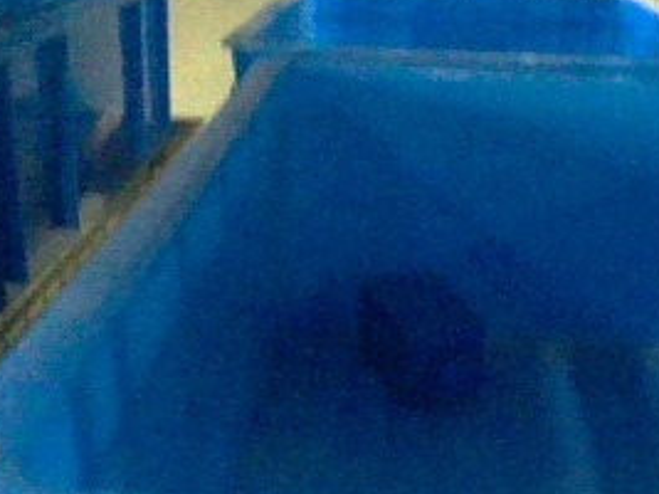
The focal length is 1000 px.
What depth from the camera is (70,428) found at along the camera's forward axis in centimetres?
20.5

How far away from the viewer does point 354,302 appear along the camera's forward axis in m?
0.577

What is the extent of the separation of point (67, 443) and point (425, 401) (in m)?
0.325

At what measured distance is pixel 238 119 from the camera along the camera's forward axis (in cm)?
41.9

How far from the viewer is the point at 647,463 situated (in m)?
0.468

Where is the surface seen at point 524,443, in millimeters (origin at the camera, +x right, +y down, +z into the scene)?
(96, 98, 484)

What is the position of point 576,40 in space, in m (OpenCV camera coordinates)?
(0.235, -0.195, 0.958)

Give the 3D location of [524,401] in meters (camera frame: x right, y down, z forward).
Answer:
(0.103, 0.082, 0.520)

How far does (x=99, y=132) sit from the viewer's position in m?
0.798

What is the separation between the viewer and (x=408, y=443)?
0.481m

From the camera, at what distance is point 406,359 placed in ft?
1.652

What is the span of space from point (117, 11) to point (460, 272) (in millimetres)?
423

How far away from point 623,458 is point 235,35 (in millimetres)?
345

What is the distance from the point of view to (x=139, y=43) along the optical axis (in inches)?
34.47

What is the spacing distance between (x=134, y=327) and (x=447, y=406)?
290 mm

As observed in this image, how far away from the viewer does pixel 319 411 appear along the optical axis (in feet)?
1.653
